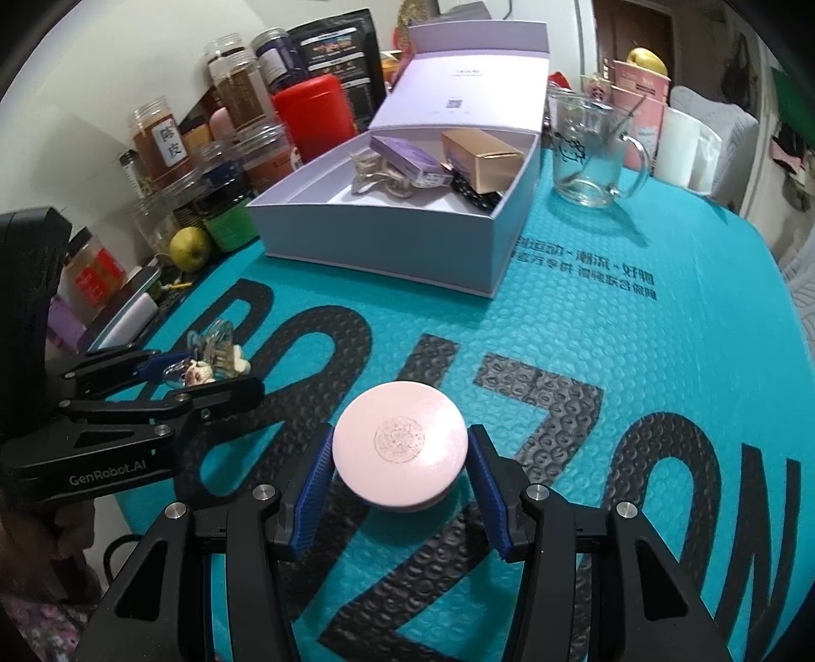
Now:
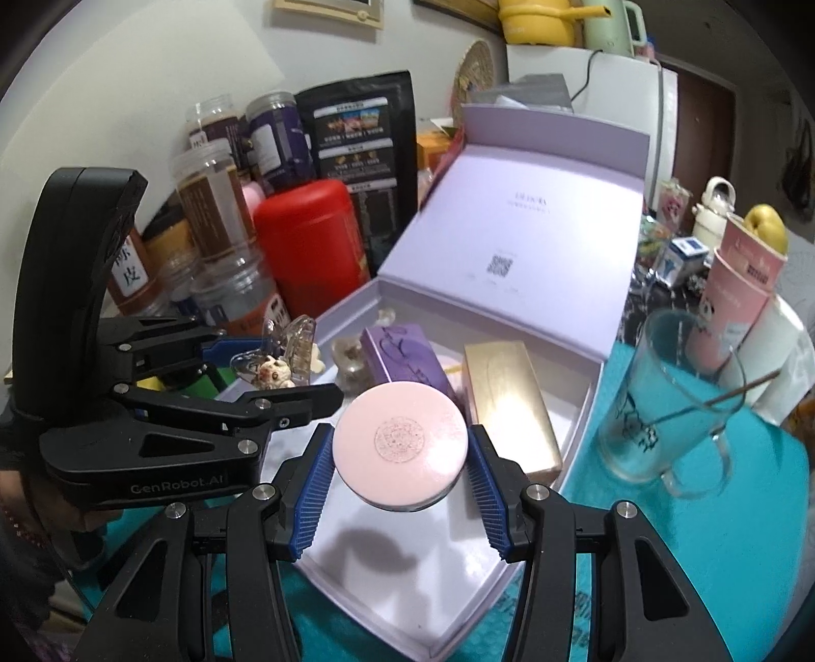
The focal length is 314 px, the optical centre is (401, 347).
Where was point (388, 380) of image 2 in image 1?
[396, 152]
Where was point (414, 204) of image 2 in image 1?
[384, 93]
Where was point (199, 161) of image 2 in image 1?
[235, 63]
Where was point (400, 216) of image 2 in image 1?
[375, 102]
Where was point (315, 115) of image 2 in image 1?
[302, 44]
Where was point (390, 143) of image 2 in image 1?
[362, 55]
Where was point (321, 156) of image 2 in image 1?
[311, 69]
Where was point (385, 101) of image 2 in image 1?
[354, 29]
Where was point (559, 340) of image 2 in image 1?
[503, 129]
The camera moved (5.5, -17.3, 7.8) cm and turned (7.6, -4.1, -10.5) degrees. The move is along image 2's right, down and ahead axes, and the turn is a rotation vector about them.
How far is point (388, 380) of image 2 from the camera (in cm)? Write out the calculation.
Same point in image 1: (396, 152)
Lens distortion: too large to triangulate
Depth by eye ≈ 21.0 cm
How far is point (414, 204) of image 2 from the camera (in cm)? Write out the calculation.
Same point in image 1: (384, 93)
Lens distortion: too large to triangulate
Depth by eye ≈ 34.8 cm
